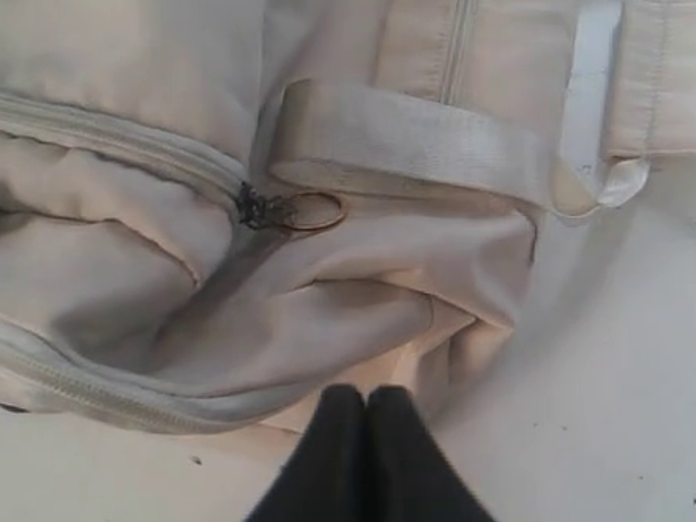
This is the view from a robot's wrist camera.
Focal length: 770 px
Give me the depth of the spot at (368, 376). A rough figure will do.
=> 0.31 m
What distance is the spot at (376, 330) from the camera at? A rough figure will do.
=> 0.26 m
For this image, is the spot at (351, 108) less than 0.6 m away from the camera?
=> Yes
Would you say the spot at (692, 67) lies more than 0.2 m from where the camera is?
=> Yes
In three-dimensional space, how far apart are the spot at (93, 308) and the spot at (368, 376)? A rough figure will do.
=> 0.12 m
Find the distance between the spot at (93, 308) and the camera. A rough figure will do.
=> 0.22 m
Guess how far the spot at (141, 358) is from the lens. A rough figure will do.
=> 0.24 m
What's the depth of the spot at (333, 115) in this frame? A rough figure will do.
=> 0.25 m
